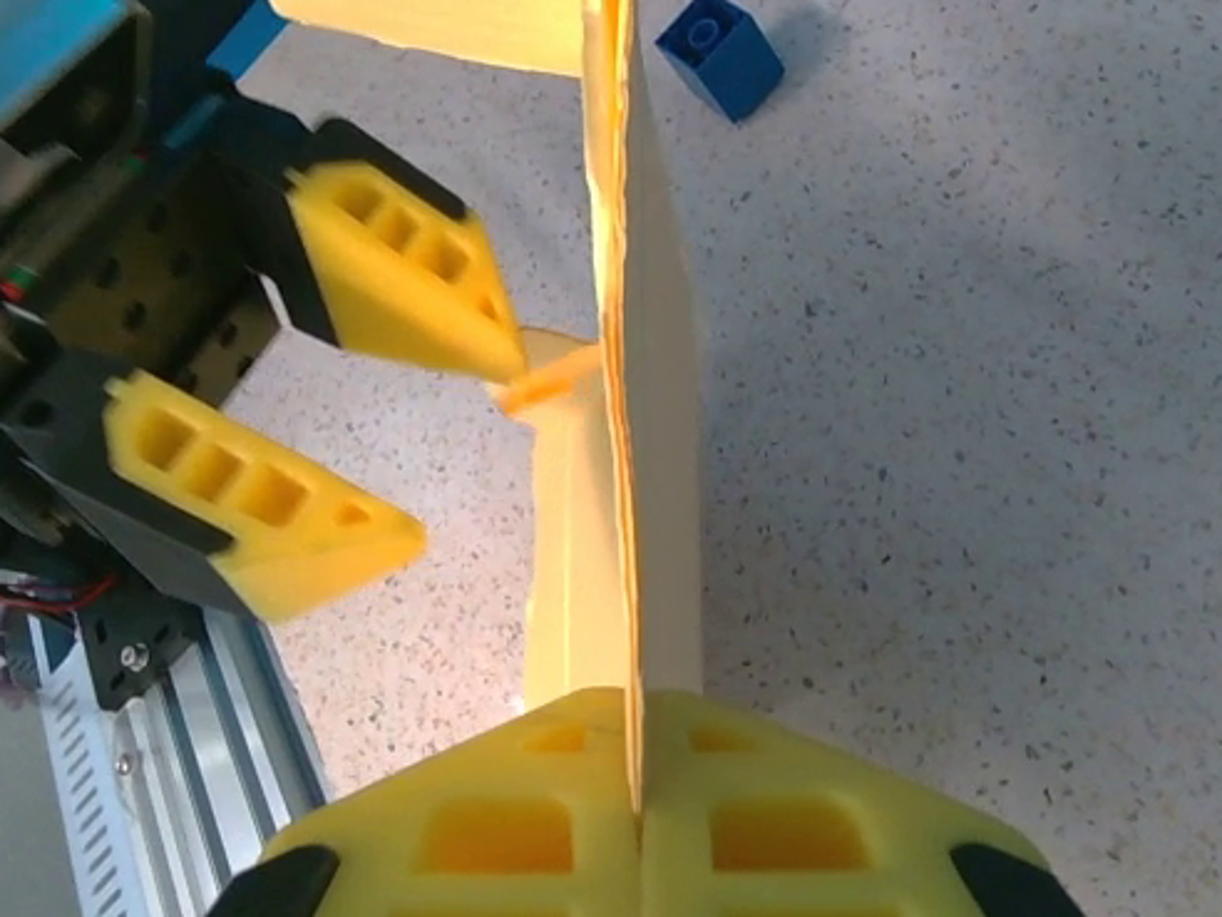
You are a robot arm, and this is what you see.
To grasp the tiny blue cube at [719, 50], the gripper must open about 5.0 centimeters.
